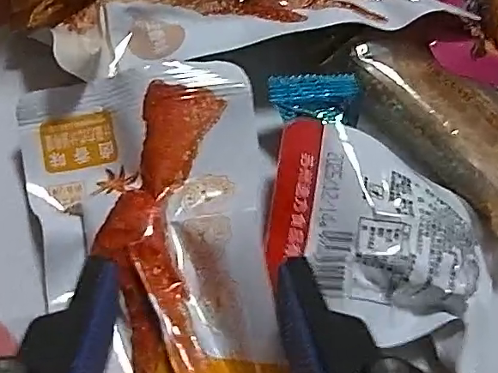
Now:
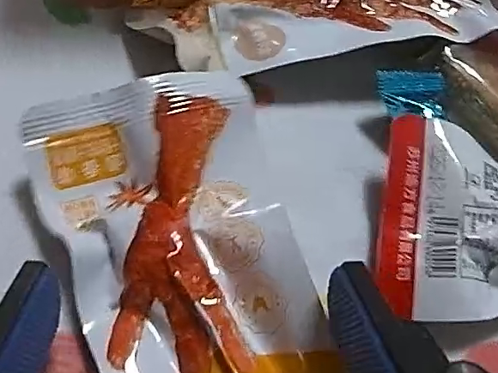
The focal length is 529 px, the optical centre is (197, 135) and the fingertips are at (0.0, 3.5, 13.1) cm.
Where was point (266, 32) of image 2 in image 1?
[165, 30]
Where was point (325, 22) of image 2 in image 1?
[233, 19]
